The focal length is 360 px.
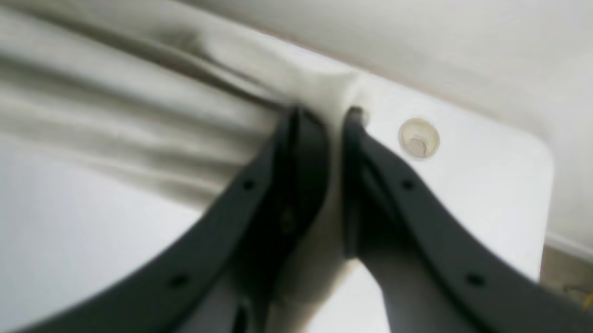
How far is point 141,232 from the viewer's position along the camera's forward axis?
0.498 meters

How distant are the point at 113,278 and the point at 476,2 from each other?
0.594 meters

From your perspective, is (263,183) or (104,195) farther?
(104,195)

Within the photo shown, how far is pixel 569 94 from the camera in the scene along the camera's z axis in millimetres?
547

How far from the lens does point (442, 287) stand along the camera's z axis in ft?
0.187

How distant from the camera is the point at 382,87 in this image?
1.908 feet

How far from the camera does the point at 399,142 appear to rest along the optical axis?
0.559m

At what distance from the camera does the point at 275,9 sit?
600 millimetres

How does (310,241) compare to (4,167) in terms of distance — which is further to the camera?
(4,167)

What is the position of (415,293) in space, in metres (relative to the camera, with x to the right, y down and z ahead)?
(0.023, 0.024, 0.069)

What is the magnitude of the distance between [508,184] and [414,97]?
204mm

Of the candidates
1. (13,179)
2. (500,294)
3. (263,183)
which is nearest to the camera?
(500,294)

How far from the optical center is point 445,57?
568 mm

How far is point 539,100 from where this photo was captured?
581mm

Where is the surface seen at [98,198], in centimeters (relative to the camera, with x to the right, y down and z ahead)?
(-26.0, 4.2, 50.6)

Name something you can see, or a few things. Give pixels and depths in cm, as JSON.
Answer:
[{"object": "pale round plastic cap", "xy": [419, 139], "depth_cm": 56.1}]

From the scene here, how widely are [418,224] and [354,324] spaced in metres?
0.458

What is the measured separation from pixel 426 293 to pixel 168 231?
1.572 feet
